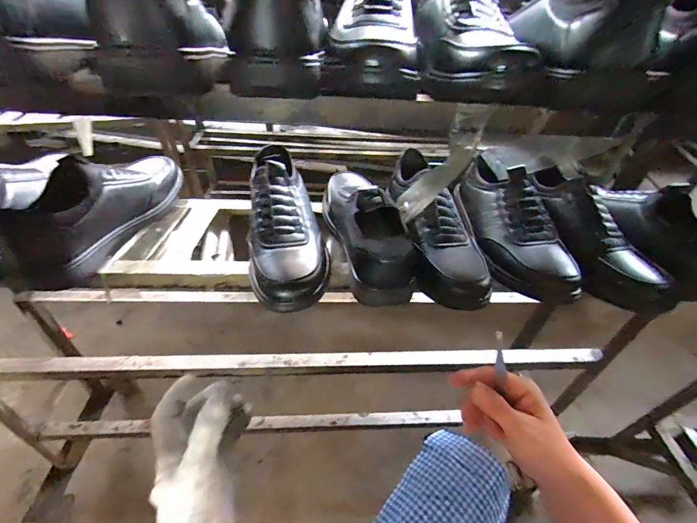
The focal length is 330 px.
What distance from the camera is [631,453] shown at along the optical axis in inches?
33.36

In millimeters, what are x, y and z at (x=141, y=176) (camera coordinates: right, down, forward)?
(-317, -130, 511)

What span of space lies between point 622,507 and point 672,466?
76.6cm

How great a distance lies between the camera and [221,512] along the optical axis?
30.2 centimetres

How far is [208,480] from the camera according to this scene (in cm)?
29.1

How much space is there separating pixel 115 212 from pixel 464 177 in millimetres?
550

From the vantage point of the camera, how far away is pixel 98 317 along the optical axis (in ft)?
4.636

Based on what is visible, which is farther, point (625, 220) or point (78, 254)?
point (625, 220)

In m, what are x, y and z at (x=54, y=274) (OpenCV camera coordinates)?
(-0.364, 0.016, 0.414)

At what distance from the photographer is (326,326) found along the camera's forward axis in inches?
54.78

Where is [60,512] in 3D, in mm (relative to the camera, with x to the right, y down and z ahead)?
(-715, 623, 829)

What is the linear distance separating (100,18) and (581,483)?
0.537 meters

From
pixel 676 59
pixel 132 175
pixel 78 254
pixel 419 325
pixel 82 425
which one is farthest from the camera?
pixel 419 325

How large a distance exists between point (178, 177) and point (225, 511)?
50.5 centimetres

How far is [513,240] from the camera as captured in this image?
0.469 meters

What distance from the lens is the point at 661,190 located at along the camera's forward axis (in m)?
0.498

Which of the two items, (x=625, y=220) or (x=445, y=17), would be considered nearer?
(x=445, y=17)

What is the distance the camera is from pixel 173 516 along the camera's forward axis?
0.927ft

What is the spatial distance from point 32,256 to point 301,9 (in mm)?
414

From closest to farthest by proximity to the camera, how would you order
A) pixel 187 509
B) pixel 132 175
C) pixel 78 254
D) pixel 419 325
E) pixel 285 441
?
pixel 187 509
pixel 78 254
pixel 132 175
pixel 285 441
pixel 419 325

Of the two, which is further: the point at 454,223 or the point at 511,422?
the point at 454,223

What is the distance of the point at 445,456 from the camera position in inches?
21.56

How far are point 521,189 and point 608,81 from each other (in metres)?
0.161
